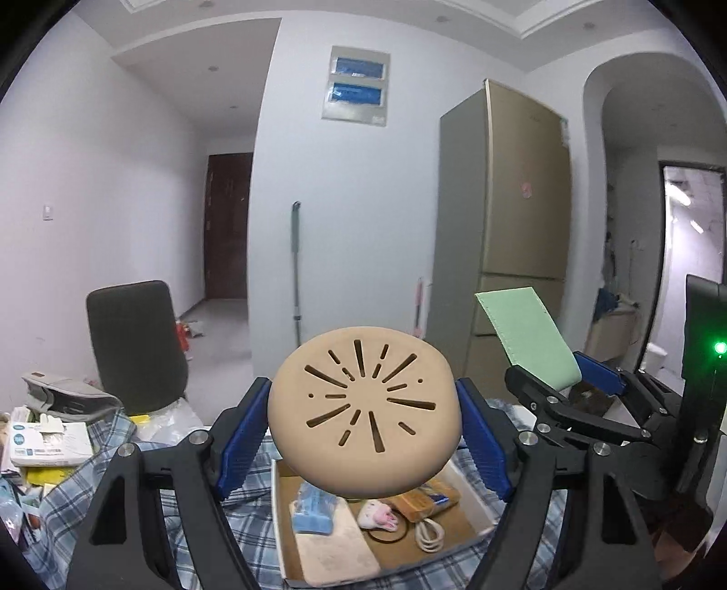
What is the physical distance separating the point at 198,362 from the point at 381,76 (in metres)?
2.457

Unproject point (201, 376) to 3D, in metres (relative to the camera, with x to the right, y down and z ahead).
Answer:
(-1.257, 0.546, 1.870)

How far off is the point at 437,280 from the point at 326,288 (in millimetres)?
567

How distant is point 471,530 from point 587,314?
5.283ft

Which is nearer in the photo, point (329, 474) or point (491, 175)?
point (329, 474)

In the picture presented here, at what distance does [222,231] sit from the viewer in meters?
3.547

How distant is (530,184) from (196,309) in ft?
12.731

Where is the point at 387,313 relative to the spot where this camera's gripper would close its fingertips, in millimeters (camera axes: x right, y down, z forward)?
(127, 2, 1345)

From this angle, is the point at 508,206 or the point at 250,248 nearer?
the point at 508,206

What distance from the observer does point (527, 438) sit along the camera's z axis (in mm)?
70

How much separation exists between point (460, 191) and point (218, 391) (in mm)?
1933

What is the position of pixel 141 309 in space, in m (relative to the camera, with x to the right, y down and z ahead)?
(-0.757, 0.010, 0.732)

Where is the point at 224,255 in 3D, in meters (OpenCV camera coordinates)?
(-2.010, -0.734, 3.642)

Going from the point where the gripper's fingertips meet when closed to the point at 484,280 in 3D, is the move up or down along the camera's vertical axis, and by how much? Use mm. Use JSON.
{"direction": "up", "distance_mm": 133}

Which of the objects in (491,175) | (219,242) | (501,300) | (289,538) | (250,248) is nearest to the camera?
(501,300)

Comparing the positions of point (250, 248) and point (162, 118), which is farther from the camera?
point (162, 118)

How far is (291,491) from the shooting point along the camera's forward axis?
309mm

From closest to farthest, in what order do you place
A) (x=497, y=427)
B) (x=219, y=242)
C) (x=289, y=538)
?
(x=497, y=427) → (x=289, y=538) → (x=219, y=242)

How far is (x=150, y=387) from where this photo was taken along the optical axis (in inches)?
31.45

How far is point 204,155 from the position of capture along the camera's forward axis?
3093mm

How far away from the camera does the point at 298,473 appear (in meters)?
0.086

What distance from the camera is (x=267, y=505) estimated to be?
0.928 feet

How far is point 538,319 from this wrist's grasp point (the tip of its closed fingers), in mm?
161

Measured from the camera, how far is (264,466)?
0.334 m

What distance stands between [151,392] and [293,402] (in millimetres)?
1096

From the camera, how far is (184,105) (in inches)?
75.91

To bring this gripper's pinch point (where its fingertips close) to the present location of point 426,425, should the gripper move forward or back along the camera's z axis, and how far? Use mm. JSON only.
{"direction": "back", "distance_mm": 38}
